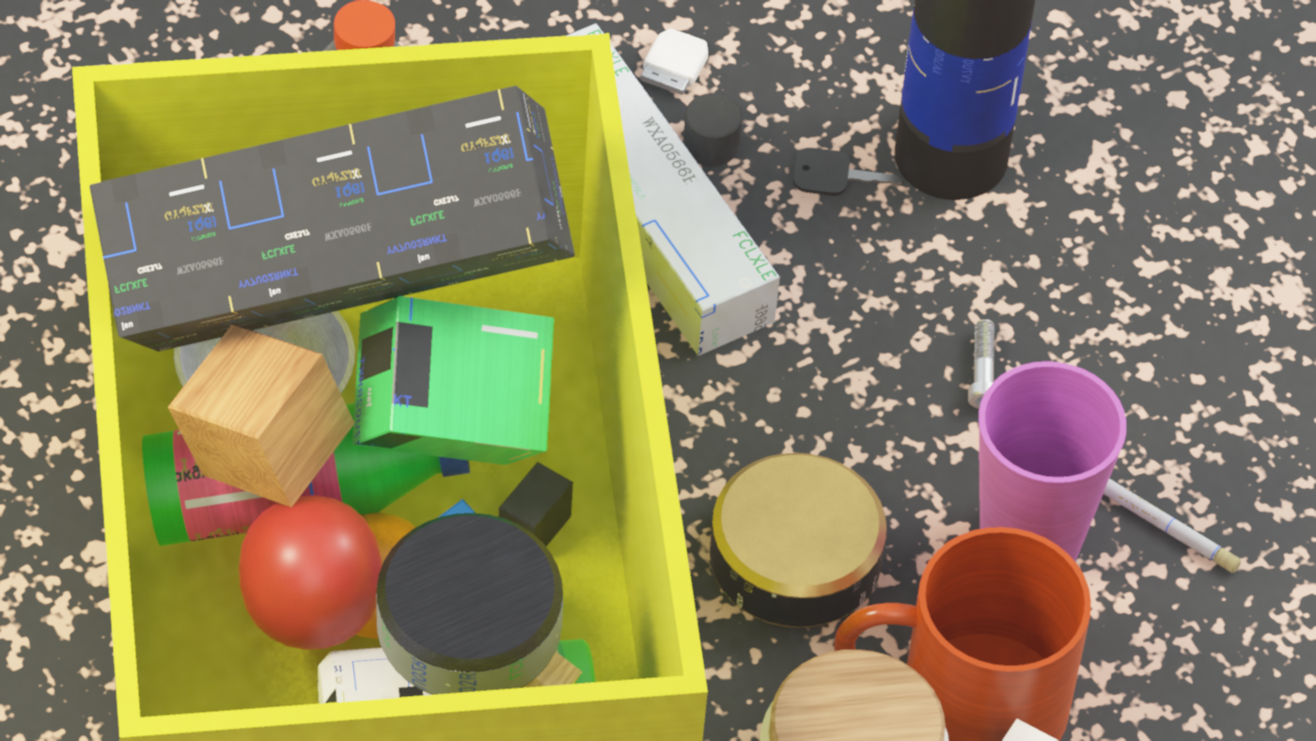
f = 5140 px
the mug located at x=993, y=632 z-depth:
2.51 m
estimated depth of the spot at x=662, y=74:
2.70 m
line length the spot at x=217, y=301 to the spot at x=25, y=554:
0.21 m
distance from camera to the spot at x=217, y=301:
2.38 m
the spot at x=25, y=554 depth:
2.51 m
